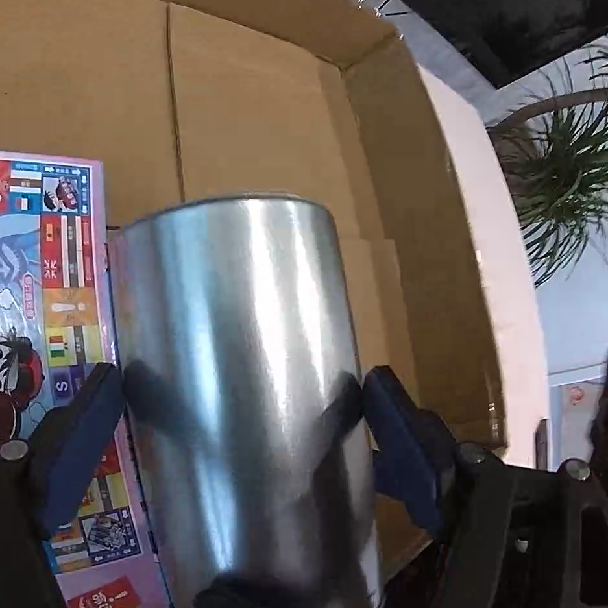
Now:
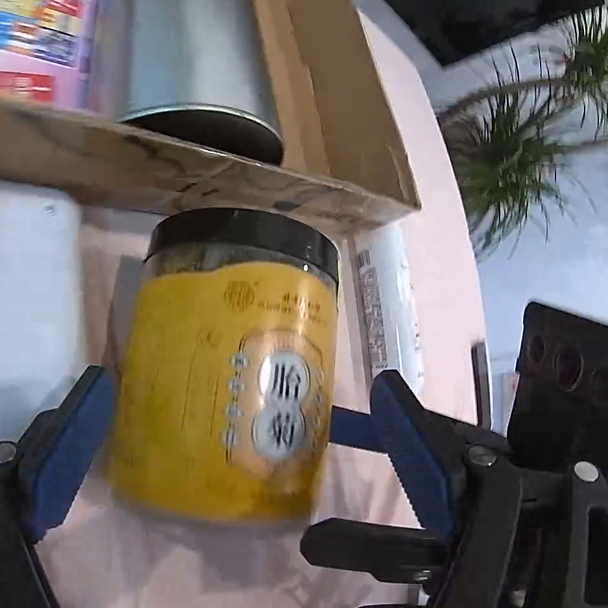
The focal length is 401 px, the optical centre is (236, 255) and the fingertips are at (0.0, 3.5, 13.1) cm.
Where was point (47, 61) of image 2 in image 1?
[111, 562]
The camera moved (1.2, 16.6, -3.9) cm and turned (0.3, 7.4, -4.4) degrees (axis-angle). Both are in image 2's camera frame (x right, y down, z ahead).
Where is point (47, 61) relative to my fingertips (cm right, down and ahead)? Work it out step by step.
Match in image 1: (111, 562)
Lens distortion: too large to triangulate
Estimated depth ≈ 12.7 cm
Right of the camera ≈ -7.2 cm
Down from the camera ≈ -7.4 cm
Offset = (right, down, depth) - fingertips = (-7.2, -7.4, 12.7) - (0.0, 3.5, 13.1) = (-7.2, -10.9, -0.4) cm
Is that point where the fingertips would close? no
